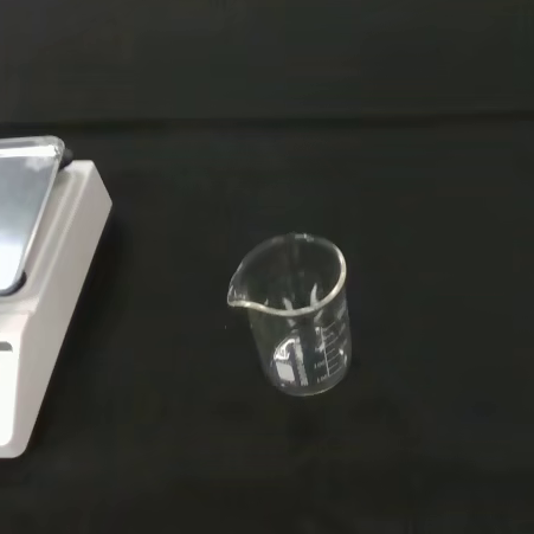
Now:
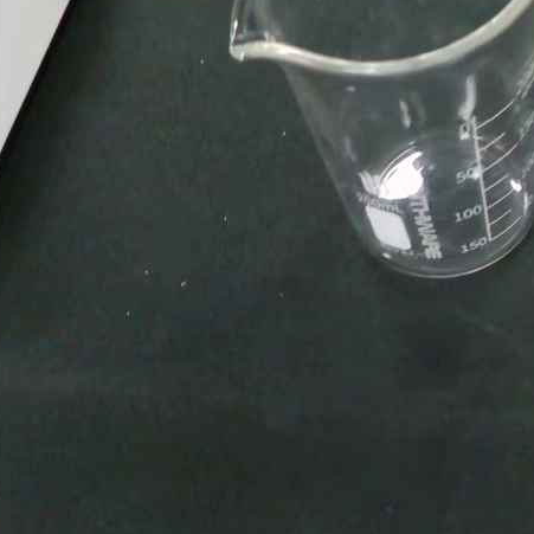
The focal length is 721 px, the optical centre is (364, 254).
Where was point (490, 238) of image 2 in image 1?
[329, 375]
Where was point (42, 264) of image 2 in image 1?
[97, 397]
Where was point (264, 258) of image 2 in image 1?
[220, 389]
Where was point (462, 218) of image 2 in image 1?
[317, 366]
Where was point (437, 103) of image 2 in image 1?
[307, 322]
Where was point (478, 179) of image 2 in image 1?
[323, 349]
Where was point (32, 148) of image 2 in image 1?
[82, 335]
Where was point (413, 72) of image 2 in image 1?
[300, 314]
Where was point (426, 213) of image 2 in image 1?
[302, 364]
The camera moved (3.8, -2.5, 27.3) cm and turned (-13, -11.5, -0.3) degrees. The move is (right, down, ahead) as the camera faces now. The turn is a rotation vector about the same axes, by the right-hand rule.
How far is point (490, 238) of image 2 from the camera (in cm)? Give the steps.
Match in image 1: (329, 375)
Lens distortion: small
Corrected for the turn = (329, 375) rotated by (13, 11.5, 0.3) degrees = (475, 210)
Disparity in y = 210 - 238 = -28 px
Pixels from centre = 210 - 254 = -44 px
Depth = (focal length * move down - pixels from centre * move ahead) / disparity = (721 * (-2.5) - (-44) * 27.3) / (-28) = (-1802.5 - (-1201.2)) / (-28) = -601.3 / (-28) = 21.5 cm
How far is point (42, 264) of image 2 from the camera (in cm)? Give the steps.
Match in image 1: (97, 397)
Lens distortion: small
Corrected for the turn = (97, 397) rotated by (13, 11.5, 0.3) degrees = (256, 227)
Disparity in x = 256 - 42 = 214 px
Pixels from centre = 256 - 364 = -108 px
Depth = (focal length * move right - pixels from centre * move ahead) / disparity = (721 * 3.8 - (-108) * 27.3) / 214 = (2739.8 - (-2948.4)) / 214 = 5688.2 / 214 = 26.6 cm
